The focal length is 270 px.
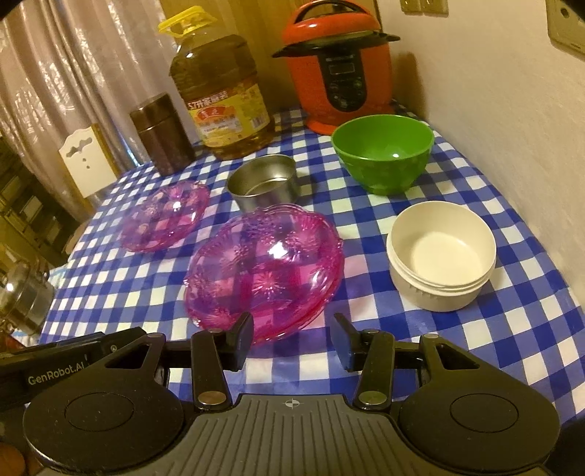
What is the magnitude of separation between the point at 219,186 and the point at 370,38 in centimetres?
40.8

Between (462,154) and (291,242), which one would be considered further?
(462,154)

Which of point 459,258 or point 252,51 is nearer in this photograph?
point 459,258

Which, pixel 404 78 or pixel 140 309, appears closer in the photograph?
pixel 140 309

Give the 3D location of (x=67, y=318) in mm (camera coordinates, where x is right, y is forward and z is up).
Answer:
(-419, 371, -122)

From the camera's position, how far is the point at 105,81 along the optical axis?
1098 mm

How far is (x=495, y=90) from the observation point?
24.9cm

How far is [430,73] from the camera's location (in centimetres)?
40.2

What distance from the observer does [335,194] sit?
0.40 metres

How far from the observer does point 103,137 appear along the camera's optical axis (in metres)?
1.13

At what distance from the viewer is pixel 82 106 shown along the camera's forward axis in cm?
114.2

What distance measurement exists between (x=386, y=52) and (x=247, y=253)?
0.45m

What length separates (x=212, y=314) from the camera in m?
0.28

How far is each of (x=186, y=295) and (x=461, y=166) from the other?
447 millimetres

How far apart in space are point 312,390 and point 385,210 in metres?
0.25

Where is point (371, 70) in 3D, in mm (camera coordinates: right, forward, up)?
(145, 401, 330)

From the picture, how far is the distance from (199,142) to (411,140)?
585mm

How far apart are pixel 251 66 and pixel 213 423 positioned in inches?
23.13

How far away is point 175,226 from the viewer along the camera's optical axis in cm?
46.3

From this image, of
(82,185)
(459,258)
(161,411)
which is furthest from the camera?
(82,185)

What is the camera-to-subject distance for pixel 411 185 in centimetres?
37.5

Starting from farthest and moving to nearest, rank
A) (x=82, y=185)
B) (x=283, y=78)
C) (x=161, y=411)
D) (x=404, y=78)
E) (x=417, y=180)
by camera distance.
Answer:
(x=82, y=185) → (x=283, y=78) → (x=404, y=78) → (x=417, y=180) → (x=161, y=411)

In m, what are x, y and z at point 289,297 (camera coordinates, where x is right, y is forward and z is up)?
(-0.003, 0.300, -0.049)
